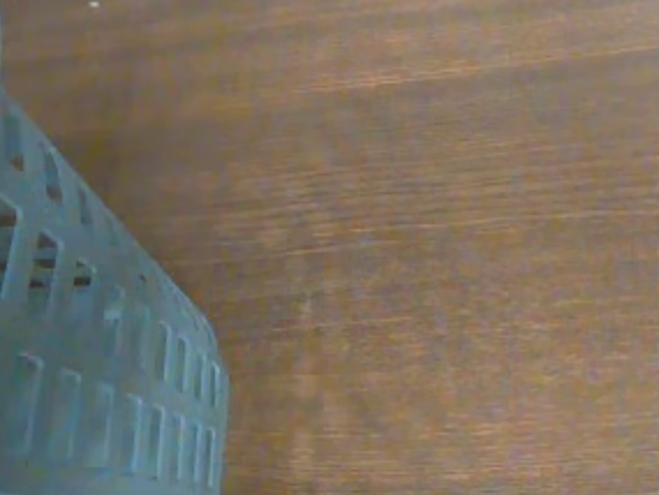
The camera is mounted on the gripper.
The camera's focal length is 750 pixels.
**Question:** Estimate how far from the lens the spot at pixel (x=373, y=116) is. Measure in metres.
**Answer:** Maybe 0.466 m.

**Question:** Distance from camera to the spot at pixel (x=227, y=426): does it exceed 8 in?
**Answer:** Yes

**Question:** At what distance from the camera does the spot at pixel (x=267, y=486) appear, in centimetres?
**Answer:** Estimated at 40.4 cm.

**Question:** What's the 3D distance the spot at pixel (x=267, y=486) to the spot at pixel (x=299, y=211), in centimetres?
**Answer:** Somewhere around 15.8 cm.

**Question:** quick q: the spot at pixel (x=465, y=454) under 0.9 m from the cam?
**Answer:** Yes

